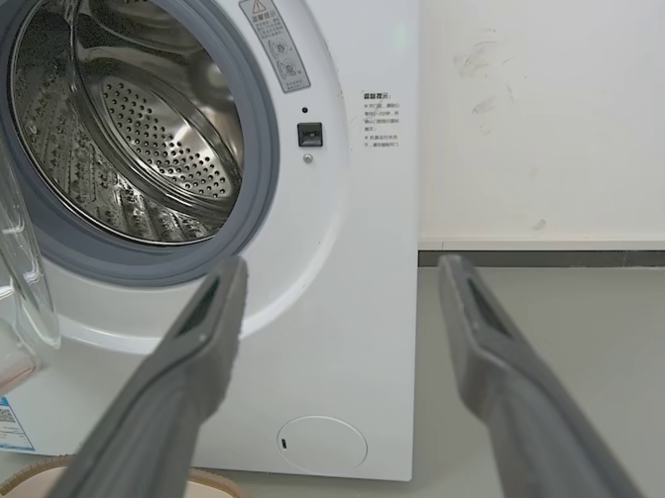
Say whether the surface at 638,341 is located less than 600 millimeters from the camera that shot this. -> No
what depth is the surface at 431,142 at
Give it in mm. Just the number. -> 1028
Which lies at a shorter distance from the camera: the surface at 574,214 or the surface at 394,408? -> surface at 394,408
Along the viewing direction, how far away is the surface at 254,120, in mm? Just the number. -> 447
So which is further, the surface at 625,36 or the surface at 572,256? -> surface at 572,256
Let me check the distance from the surface at 572,256 to the surface at 625,36. Give it in mm. Just the number. -> 467
